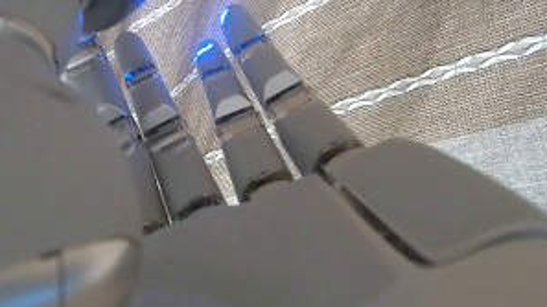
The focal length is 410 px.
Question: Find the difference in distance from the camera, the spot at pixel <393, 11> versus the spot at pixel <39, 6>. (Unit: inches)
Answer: From the camera, the spot at pixel <393, 11> is more distant than the spot at pixel <39, 6> by 13.0 inches.

